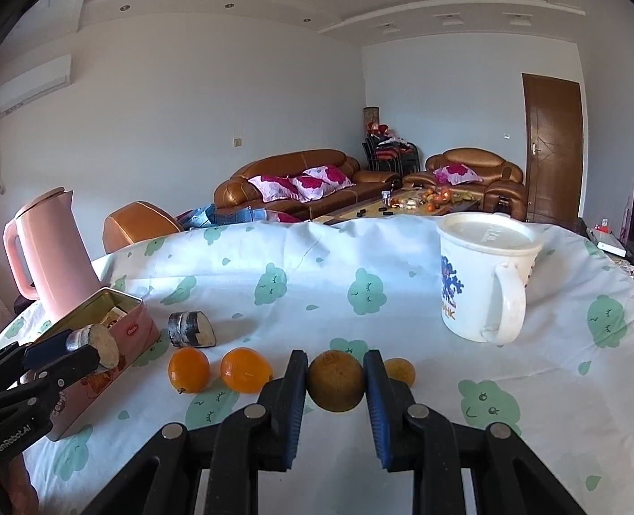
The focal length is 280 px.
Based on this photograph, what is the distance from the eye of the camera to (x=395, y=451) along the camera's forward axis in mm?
59

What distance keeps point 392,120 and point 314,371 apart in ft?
15.37

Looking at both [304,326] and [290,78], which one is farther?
[290,78]

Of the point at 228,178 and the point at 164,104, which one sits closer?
the point at 164,104

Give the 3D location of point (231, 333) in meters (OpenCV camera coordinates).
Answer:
(-0.092, 0.078, 0.274)

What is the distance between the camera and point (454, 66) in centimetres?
299.1

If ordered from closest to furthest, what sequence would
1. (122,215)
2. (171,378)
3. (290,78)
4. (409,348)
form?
(171,378), (409,348), (122,215), (290,78)

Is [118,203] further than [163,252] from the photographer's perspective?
Yes

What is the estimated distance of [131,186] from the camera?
206.5 centimetres

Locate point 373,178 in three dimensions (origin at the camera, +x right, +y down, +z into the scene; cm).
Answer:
(70.6, -102.4, 339.5)

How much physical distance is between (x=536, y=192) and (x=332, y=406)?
14.155 feet

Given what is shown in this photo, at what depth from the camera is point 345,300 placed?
0.30 m

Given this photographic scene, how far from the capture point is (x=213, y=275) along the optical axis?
386 mm

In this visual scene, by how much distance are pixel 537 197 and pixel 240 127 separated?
3983mm

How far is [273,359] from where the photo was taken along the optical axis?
23.0cm

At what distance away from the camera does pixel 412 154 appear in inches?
149.84

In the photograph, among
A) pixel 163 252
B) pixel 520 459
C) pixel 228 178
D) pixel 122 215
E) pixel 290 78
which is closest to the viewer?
pixel 520 459

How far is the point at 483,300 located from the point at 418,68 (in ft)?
15.12

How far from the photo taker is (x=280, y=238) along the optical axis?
37.6 cm

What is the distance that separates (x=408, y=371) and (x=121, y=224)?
1.56 metres

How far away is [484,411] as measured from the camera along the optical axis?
14.3 cm

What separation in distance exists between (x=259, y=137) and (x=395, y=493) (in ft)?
10.94

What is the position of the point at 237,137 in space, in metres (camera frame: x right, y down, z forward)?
(-0.882, -1.348, 2.775)
